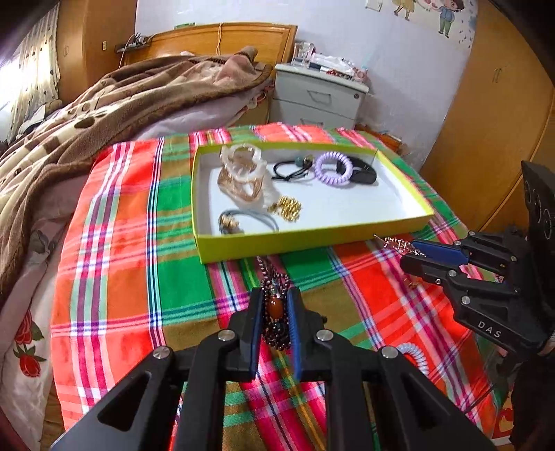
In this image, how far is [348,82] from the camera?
671mm

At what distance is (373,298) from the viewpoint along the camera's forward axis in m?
0.173

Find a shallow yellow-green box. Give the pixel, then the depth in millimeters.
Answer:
(312, 239), 180 millimeters

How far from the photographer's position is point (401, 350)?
0.136 m

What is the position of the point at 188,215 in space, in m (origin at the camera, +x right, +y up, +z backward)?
(-0.087, 0.024, -0.204)

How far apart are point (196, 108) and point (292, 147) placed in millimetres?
387

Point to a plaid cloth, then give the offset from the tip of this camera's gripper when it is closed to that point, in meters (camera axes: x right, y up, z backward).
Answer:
[131,243], offset (-0.136, 0.031, -0.041)

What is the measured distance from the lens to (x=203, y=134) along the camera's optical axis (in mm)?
313

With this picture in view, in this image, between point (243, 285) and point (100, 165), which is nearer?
point (243, 285)

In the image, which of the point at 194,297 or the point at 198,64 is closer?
the point at 194,297

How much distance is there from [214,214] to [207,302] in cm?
9.1

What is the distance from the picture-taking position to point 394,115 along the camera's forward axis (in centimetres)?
102.2

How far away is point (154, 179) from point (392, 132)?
1.349 metres

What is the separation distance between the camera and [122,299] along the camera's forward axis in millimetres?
137

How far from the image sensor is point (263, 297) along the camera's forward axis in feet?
0.374

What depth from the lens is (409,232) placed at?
0.768 feet

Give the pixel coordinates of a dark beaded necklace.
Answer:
(275, 305)

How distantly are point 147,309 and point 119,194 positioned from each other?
0.154 m

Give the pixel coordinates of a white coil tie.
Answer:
[414,355]

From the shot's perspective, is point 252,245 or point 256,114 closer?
point 252,245

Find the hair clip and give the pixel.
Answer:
(398, 243)

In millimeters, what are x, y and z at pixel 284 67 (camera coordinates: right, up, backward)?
(42, 711, -673)
